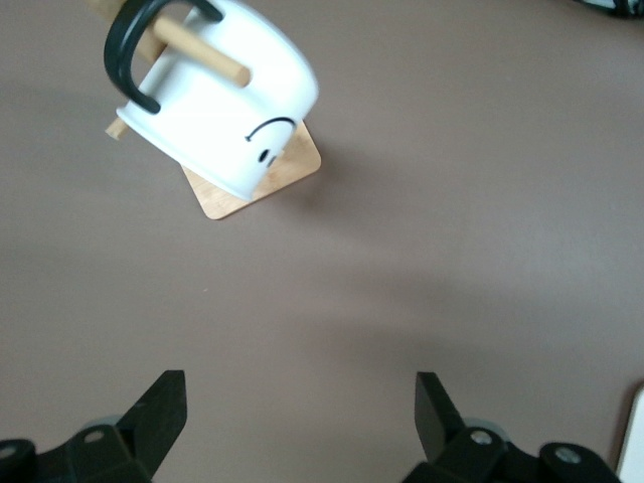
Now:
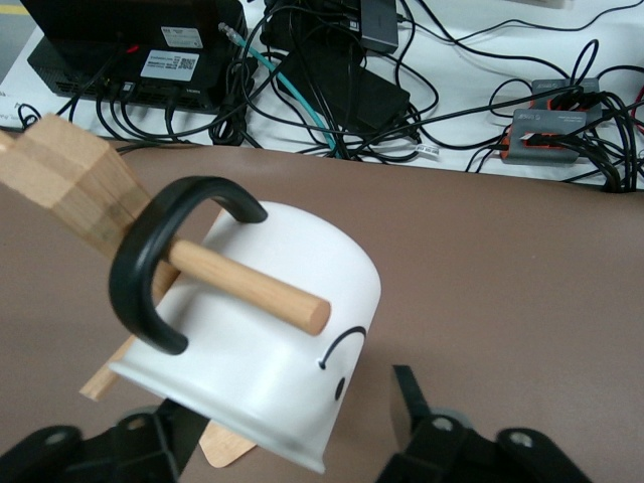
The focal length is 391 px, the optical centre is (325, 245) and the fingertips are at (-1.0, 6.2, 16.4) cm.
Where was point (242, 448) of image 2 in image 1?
[230, 207]
